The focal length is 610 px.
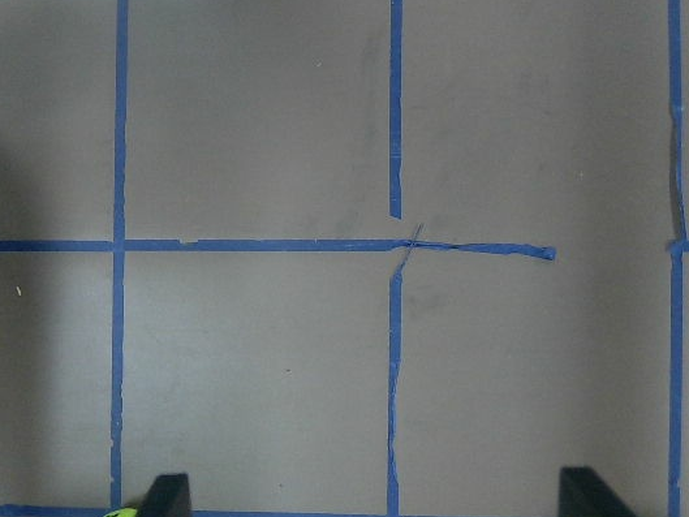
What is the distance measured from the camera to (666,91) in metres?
0.52

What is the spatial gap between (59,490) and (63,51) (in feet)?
1.29

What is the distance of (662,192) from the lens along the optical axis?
52.3 cm

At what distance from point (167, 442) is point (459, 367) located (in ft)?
0.87

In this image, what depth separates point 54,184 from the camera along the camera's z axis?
532mm

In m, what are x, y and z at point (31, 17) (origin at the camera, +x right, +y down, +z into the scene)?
(-0.280, -0.216, 0.534)

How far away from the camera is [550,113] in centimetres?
52.6

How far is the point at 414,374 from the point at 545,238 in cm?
16.1

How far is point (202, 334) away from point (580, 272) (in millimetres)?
331

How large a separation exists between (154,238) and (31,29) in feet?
0.72

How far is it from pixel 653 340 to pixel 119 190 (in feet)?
1.58

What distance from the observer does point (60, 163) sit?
0.53 meters

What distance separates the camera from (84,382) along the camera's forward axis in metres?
0.53

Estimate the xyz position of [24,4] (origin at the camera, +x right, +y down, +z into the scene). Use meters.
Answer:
(-0.287, -0.228, 0.534)

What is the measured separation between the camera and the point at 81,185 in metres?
0.53

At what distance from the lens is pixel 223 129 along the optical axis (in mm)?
530

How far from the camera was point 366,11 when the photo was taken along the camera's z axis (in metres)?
0.53

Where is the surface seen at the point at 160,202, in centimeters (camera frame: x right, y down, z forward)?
(-16.2, -4.9, 53.0)
